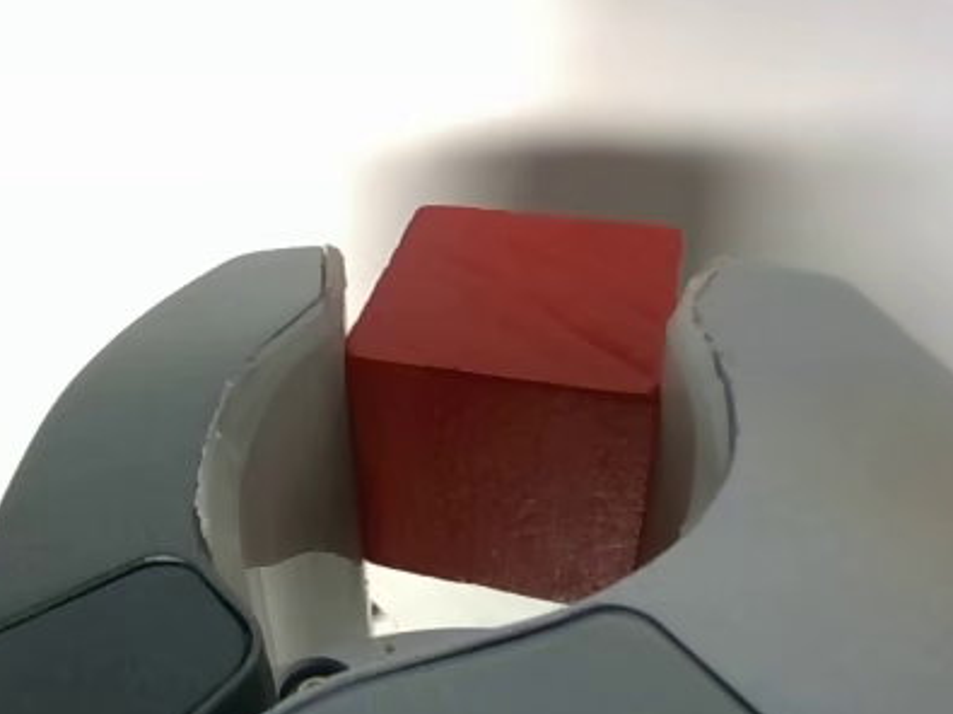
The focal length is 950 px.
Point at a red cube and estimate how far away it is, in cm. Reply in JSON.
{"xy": [505, 346], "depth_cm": 11.2}
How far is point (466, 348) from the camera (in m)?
0.112
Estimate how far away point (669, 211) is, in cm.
20.8
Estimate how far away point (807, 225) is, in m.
0.202
